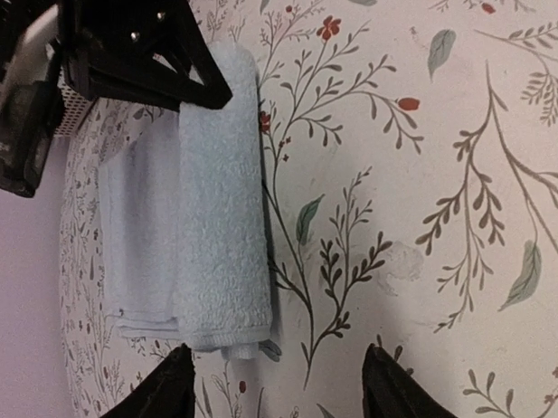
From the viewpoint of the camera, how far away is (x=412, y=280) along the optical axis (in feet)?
0.38

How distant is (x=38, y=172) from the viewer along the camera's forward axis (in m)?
0.12

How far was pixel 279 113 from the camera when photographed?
0.18m

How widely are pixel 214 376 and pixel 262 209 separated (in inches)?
4.47

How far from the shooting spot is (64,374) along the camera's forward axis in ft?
1.36

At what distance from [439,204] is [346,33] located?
0.11 meters

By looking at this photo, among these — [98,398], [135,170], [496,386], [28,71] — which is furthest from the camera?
[98,398]

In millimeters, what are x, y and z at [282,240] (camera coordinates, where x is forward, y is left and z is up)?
(162, -2, -16)

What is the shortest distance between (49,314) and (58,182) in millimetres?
276

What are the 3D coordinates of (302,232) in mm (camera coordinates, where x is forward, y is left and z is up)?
(155, -12, -12)

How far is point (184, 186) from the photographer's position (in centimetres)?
14.9

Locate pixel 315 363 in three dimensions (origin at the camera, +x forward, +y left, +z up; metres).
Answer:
(0.137, -0.018, -0.075)

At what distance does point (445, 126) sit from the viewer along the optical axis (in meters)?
0.12

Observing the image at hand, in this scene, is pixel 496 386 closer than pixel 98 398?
Yes

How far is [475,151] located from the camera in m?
0.11

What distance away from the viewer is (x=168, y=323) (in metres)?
0.21

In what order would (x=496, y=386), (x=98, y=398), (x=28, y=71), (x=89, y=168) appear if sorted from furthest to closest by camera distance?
(x=89, y=168) > (x=98, y=398) > (x=28, y=71) > (x=496, y=386)

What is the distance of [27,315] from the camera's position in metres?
0.41

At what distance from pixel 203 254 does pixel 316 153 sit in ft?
0.25

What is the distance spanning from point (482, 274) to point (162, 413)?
0.12 meters

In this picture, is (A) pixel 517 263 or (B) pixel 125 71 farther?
(B) pixel 125 71

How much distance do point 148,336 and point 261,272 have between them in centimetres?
15.0
